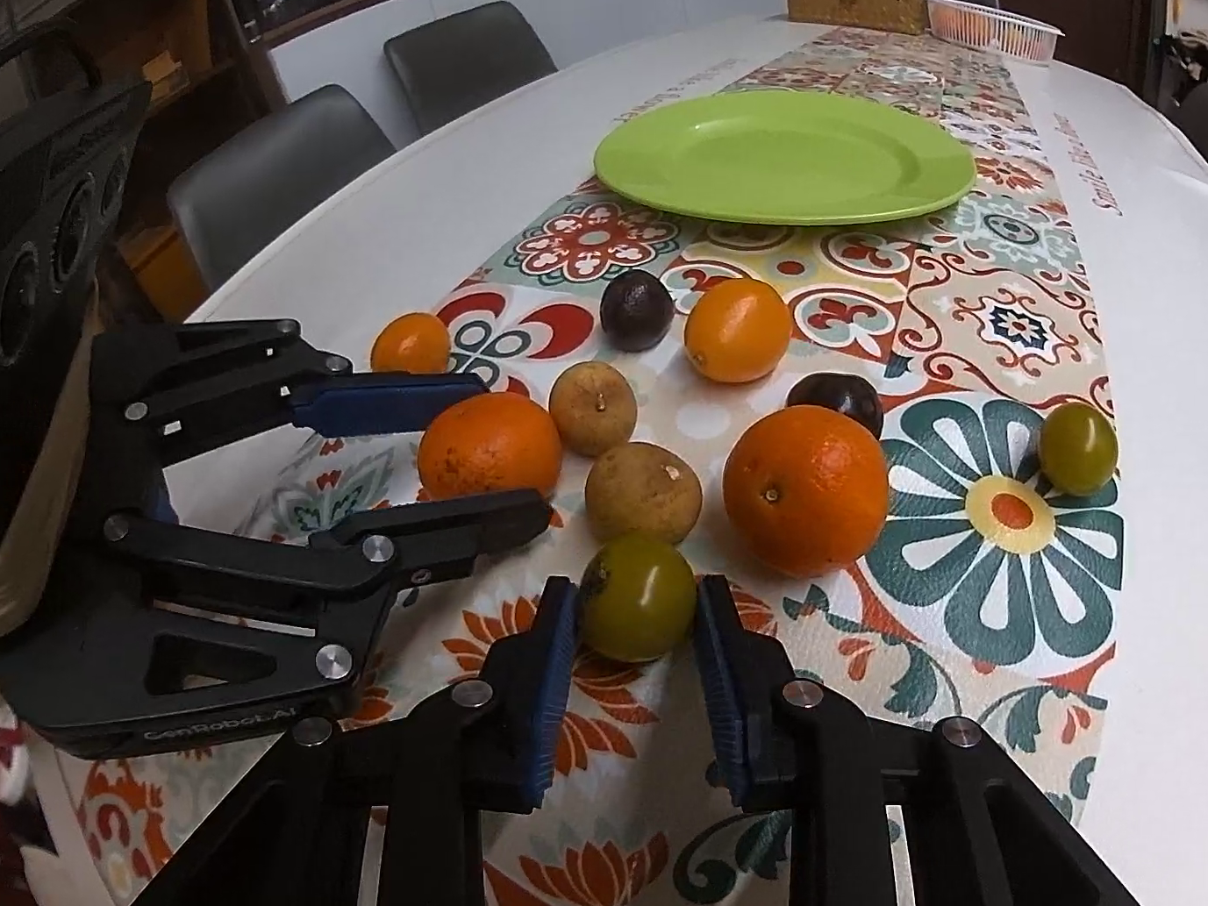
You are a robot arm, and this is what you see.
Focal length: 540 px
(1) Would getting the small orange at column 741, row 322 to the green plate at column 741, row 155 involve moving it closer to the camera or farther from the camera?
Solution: farther
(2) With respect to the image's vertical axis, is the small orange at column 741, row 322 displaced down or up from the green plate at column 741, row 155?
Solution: down
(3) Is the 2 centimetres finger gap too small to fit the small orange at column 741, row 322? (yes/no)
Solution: yes
